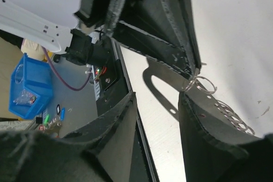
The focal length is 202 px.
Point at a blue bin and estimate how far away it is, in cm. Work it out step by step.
Location: (31, 83)
Edge pixels: (17, 115), (44, 62)
Apparent size = √((44 - 17)² + (115 - 62)²) = 59 px
Real size ≈ 24.7 cm
Distance from the camera = focal length · real size / apparent size = 202 · 24.7 / 59 = 84.6 cm
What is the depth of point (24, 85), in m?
0.76
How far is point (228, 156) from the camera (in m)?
0.05
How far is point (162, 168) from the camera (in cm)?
38.3
